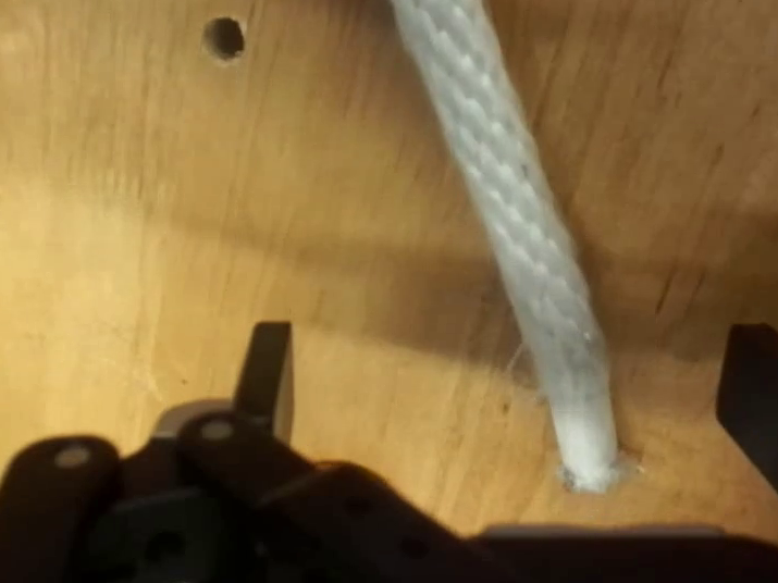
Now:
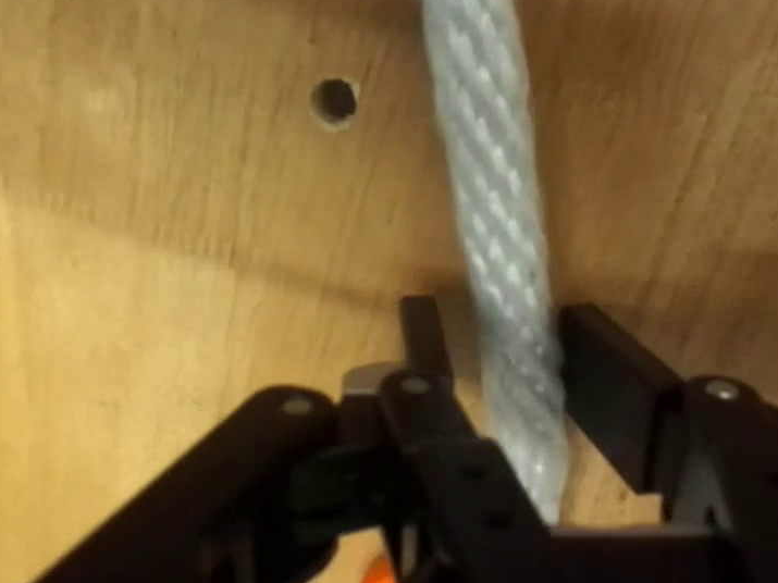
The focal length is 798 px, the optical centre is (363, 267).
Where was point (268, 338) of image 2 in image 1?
[175, 272]
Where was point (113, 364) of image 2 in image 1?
[36, 298]
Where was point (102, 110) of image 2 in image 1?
[14, 52]
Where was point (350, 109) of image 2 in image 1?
[240, 46]
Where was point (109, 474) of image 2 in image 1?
[38, 406]
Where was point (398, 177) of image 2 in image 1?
[286, 111]
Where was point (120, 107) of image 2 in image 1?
[30, 48]
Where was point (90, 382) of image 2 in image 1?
[16, 316]
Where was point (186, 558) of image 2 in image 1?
on the gripper
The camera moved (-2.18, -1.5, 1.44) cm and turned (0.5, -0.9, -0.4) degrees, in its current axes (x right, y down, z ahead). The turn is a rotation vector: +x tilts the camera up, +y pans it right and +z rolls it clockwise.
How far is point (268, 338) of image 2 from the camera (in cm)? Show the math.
In image 1: (175, 272)
Lens distortion: small
Without the rotation = (175, 272) rotated by (-0.5, 0.9, 0.4) degrees = (188, 278)
Shift in x = 188 - 268 = -80 px
Pixels from centre = 188 - 363 = -175 px
Depth = (focal length × move right - pixels from centre × move ahead) / shift = (798 × (-2.18) - (-175) × 1.44) / (-80) = (-1739.64 - (-252)) / (-80) = -1487.64 / (-80) = 18.6 cm
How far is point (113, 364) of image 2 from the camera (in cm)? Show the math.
In image 1: (36, 298)
Lens distortion: small
Without the rotation = (36, 298) rotated by (-0.5, 0.9, 0.4) degrees = (50, 303)
Shift in x = 50 - 113 = -63 px
Pixels from centre = 50 - 363 = -313 px
Depth = (focal length × move right - pixels from centre × move ahead) / shift = (798 × (-2.18) - (-313) × 1.44) / (-63) = (-1739.64 - (-450.72)) / (-63) = -1288.92 / (-63) = 20.5 cm
